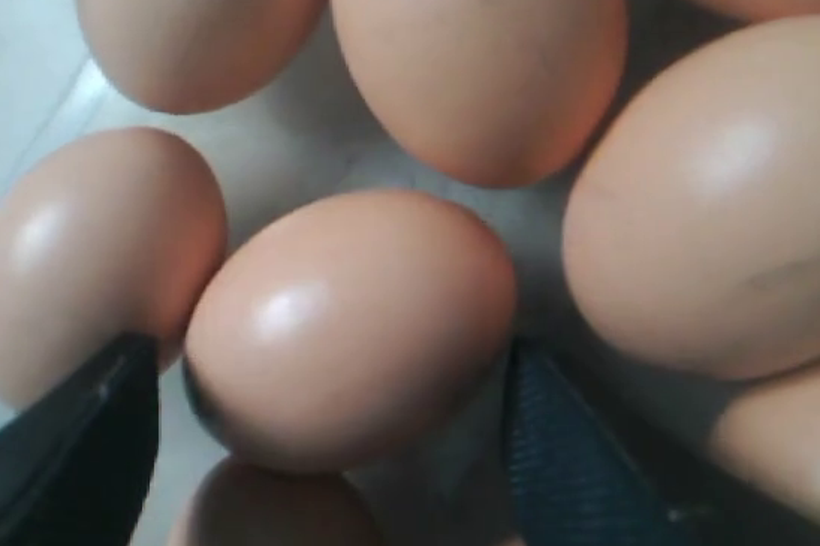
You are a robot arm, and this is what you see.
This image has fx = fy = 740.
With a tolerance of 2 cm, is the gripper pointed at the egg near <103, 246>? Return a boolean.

False

